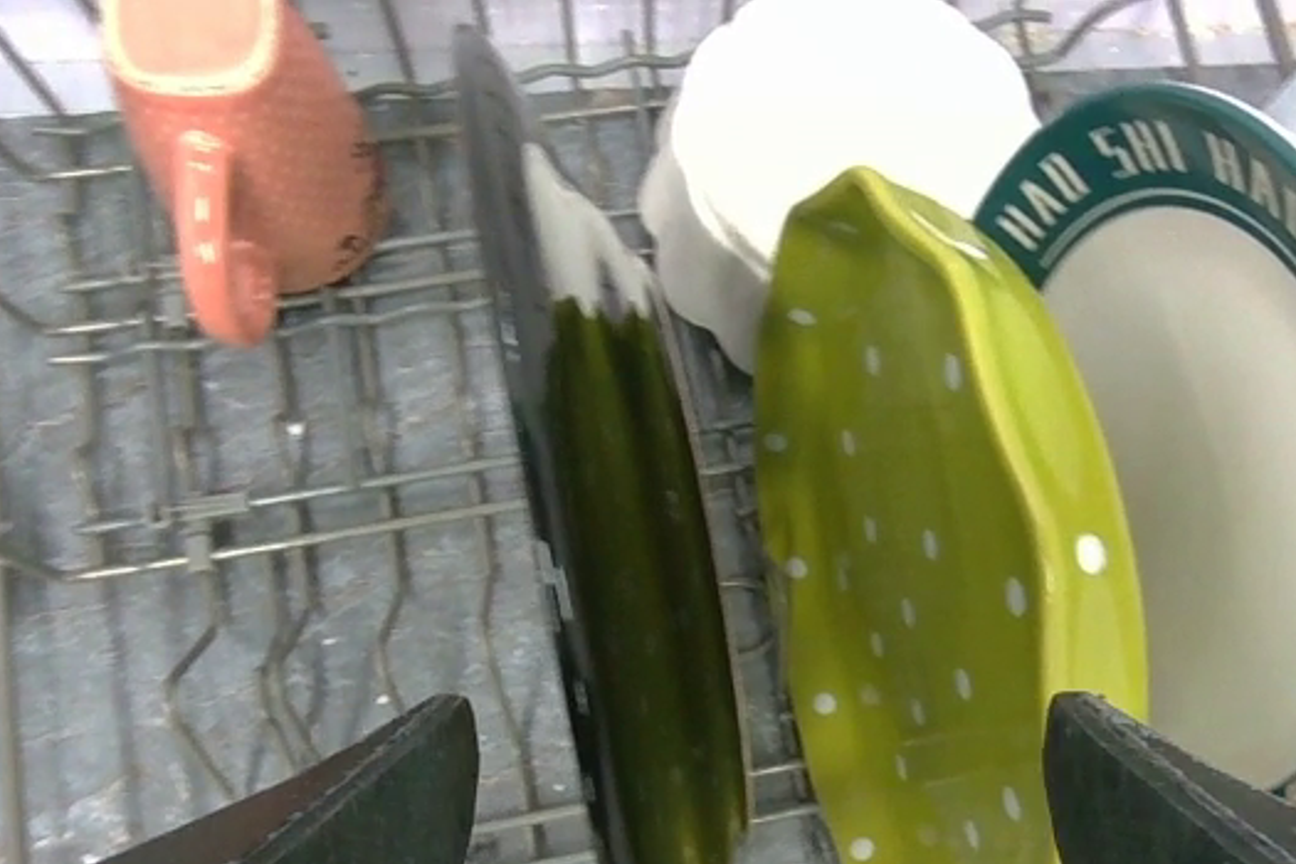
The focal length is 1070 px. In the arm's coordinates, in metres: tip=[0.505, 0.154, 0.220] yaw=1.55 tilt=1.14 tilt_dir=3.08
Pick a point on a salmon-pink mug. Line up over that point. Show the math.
Salmon-pink mug: at (243, 119)
Spot straight below the gripper: (707, 799)
Offset right in the image ≈ -0.131 m
Offset up in the image ≈ 0.169 m
Image right, in the arm's axes = (cos(yaw), sin(yaw)) = (cos(1.55), sin(1.55)) = (0.021, 1.000)
Image up, in the arm's axes = (-sin(yaw), cos(yaw)) = (-1.000, 0.021)
Move = offset right × image right + offset up × image up = -0.131 × (0.021, 1.000) + 0.169 × (-1.000, 0.021) = (-0.172, -0.127) m
Target = tip + move = (0.505, 0.154) + (-0.172, -0.127) = (0.333, 0.027) m
Distance to move = √((-0.172)² + (-0.127)²) = 0.214 m
Lined up before the move (within 0.02 m)? 0.214 ≥ 0.02, so no
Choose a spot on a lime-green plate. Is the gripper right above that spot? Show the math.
Lime-green plate: at (949, 546)
Spot straight below the gripper: (707, 799)
Offset right in the image ≈ 0.047 m
Offset up in the image ≈ 0.047 m
Image right, in the arm's axes = (cos(yaw), sin(yaw)) = (cos(1.55), sin(1.55)) = (0.021, 1.000)
Image up, in the arm's axes = (-sin(yaw), cos(yaw)) = (-1.000, 0.021)
Move = offset right × image right + offset up × image up = 0.047 × (0.021, 1.000) + 0.047 × (-1.000, 0.021) = (-0.046, 0.048) m
Target = tip + move = (0.505, 0.154) + (-0.046, 0.048) = (0.459, 0.202) m
Distance to move = √((-0.046)² + 0.048²) = 0.066 m
Lined up (within 0.02 m)? 0.066 ≥ 0.02, so no
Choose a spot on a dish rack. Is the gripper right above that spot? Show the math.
Dish rack: at (250, 539)
Spot straight below the gripper: (707, 799)
Offset right in the image ≈ -0.152 m
Offset up in the image ≈ 0.081 m
Image right, in the arm's axes = (cos(yaw), sin(yaw)) = (cos(1.55), sin(1.55)) = (0.021, 1.000)
Image up, in the arm's axes = (-sin(yaw), cos(yaw)) = (-1.000, 0.021)
Move = offset right × image right + offset up × image up = -0.152 × (0.021, 1.000) + 0.081 × (-1.000, 0.021) = (-0.084, -0.150) m
Target = tip + move = (0.505, 0.154) + (-0.084, -0.150) = (0.421, 0.004) m
Distance to move = √((-0.084)² + (-0.150)²) = 0.172 m
Lined up (within 0.02 m)? 0.172 ≥ 0.02, so no
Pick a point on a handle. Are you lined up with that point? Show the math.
Handle: at (228, 267)
Spot straight below the gripper: (707, 799)
Offset right in the image ≈ -0.142 m
Offset up in the image ≈ 0.143 m
Image right, in the arm's axes = (cos(yaw), sin(yaw)) = (cos(1.55), sin(1.55)) = (0.021, 1.000)
Image up, in the arm's axes = (-sin(yaw), cos(yaw)) = (-1.000, 0.021)
Move = offset right × image right + offset up × image up = -0.142 × (0.021, 1.000) + 0.143 × (-1.000, 0.021) = (-0.146, -0.139) m
Target = tip + move = (0.505, 0.154) + (-0.146, -0.139) = (0.359, 0.015) m
Distance to move = √((-0.146)² + (-0.139)²) = 0.202 m
Lined up (within 0.02 m)? 0.202 ≥ 0.02, so no
